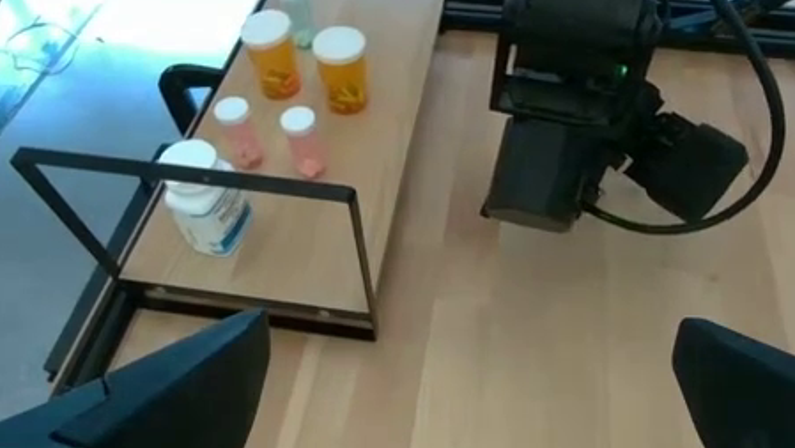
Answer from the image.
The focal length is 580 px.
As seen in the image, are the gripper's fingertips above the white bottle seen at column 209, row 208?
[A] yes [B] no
[B] no
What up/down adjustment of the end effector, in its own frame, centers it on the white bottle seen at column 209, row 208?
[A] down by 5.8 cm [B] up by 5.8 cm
[A] down by 5.8 cm
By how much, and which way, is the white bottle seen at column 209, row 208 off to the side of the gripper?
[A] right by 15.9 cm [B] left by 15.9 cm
[B] left by 15.9 cm
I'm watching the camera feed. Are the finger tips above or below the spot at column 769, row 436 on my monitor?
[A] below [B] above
[B] above
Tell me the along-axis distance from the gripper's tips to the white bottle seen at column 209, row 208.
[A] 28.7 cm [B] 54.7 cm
[A] 28.7 cm
